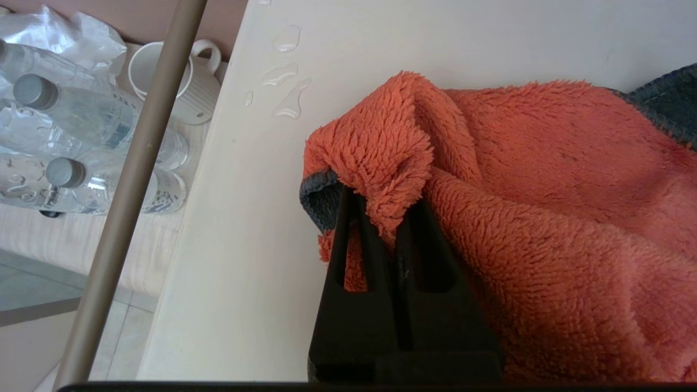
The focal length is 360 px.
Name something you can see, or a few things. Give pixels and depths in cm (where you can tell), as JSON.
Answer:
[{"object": "counter", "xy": [255, 229], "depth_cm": 13.2}, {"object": "towel", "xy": [544, 190], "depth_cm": 12.1}, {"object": "metal rail", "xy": [136, 174]}]

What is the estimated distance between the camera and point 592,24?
0.406 feet

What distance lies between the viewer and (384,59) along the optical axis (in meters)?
0.130

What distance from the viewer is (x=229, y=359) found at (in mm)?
131

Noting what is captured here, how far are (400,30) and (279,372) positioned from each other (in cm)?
13.2

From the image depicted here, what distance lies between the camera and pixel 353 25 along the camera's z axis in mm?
132

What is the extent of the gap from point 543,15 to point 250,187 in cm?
12.3

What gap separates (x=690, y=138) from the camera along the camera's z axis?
11.4cm

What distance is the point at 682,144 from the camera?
0.114 metres

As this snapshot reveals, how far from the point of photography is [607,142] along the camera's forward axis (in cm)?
11.8

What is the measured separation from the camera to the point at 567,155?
0.120 metres

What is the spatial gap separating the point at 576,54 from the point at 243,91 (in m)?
0.121

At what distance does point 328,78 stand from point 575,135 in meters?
0.089

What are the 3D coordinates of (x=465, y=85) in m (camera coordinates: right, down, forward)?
(0.042, -0.041, 0.126)

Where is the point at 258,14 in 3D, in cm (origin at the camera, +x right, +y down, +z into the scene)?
(-3.5, -7.2, 13.6)
